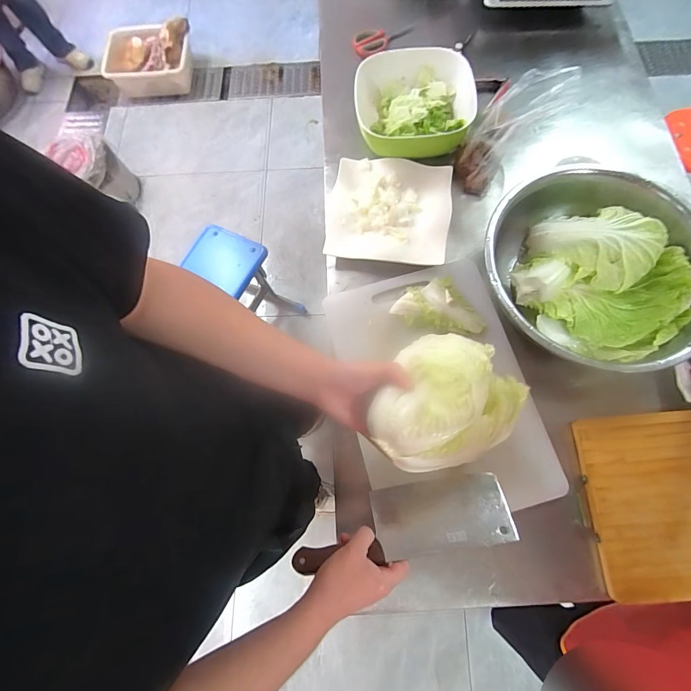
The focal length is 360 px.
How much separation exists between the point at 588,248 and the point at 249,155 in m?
1.835

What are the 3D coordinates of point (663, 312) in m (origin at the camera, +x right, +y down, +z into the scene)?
(0.551, -0.056, 0.598)

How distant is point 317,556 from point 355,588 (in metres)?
0.072

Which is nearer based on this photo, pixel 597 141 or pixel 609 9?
pixel 597 141

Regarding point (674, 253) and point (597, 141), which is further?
point (597, 141)

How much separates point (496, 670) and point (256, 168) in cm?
239.3

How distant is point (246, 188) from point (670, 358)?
6.209 ft

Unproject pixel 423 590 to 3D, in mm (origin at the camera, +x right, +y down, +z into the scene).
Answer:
(125, 391, 554)

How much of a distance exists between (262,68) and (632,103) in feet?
6.744

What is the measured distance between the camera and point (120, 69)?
7.019 ft

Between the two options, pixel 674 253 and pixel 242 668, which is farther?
pixel 674 253

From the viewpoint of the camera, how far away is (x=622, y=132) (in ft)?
2.676

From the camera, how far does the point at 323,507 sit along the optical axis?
1.310 metres

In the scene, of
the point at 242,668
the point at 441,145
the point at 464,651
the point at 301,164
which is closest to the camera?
the point at 242,668

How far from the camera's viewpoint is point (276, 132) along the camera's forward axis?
204.1 cm

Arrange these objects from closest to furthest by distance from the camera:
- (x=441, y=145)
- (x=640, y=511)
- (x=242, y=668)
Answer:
(x=242, y=668)
(x=640, y=511)
(x=441, y=145)

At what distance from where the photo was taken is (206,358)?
428 mm

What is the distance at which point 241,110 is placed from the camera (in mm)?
2122

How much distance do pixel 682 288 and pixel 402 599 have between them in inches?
27.73

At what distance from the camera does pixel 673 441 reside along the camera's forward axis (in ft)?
1.851

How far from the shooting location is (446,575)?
1.812ft

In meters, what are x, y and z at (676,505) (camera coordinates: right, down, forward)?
(0.534, 0.258, 0.540)

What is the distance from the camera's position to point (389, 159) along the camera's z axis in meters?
0.807
